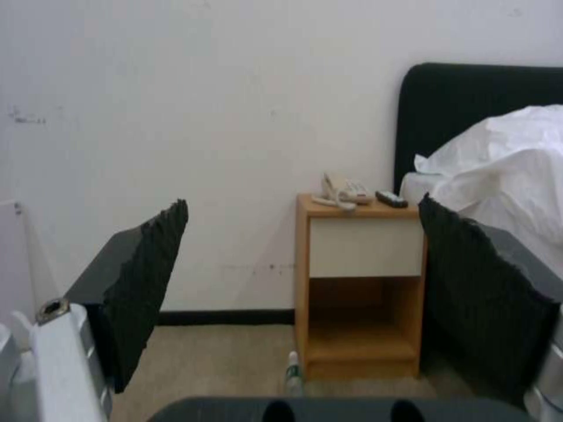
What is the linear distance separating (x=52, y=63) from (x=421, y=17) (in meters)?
1.459

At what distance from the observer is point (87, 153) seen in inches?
44.63

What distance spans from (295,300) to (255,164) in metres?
0.472

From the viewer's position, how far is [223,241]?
4.012ft

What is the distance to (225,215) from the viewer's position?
1.209 metres

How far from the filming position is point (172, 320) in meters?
1.244

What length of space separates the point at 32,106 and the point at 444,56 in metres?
1.658

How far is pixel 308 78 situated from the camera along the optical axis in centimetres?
116.1

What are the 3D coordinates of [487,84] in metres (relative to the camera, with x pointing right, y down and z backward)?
(0.847, -0.399, -1.172)

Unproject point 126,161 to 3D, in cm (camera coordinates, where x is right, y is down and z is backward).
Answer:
(-63.0, -15.5, -114.9)

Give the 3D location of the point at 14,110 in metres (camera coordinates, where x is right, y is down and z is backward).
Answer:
(-1.032, -0.295, -1.094)

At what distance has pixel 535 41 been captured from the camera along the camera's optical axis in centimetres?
121.2

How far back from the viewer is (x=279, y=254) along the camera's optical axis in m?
1.250

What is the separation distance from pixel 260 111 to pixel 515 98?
1.059 meters

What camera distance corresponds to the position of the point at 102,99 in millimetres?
1113

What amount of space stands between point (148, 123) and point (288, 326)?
0.872 m

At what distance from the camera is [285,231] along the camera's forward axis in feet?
4.063

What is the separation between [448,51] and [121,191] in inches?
56.24
